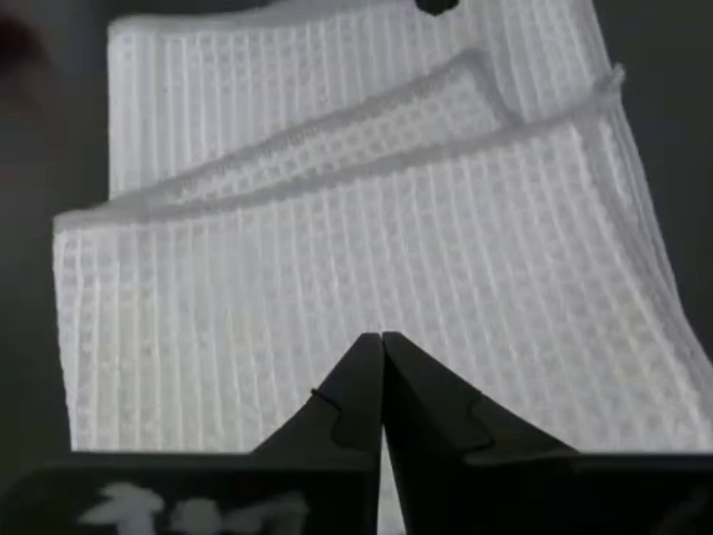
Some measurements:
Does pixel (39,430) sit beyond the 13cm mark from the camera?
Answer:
yes
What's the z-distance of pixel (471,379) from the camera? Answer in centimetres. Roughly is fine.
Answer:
17
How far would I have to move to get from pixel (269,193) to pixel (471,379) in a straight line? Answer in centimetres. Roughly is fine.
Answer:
10
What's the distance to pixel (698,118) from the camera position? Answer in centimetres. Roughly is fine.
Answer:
19
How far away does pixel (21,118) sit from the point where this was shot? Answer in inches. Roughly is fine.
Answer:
8
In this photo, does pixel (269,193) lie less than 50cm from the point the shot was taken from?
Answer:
yes
